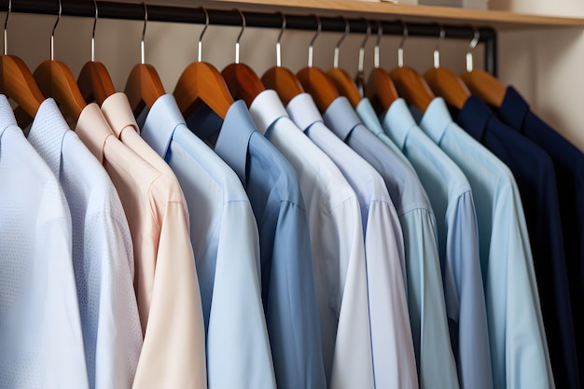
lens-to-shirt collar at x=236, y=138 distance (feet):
5.7
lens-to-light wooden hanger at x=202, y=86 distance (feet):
6.0
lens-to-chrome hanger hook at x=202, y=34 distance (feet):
6.2
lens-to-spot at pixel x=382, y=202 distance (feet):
5.6
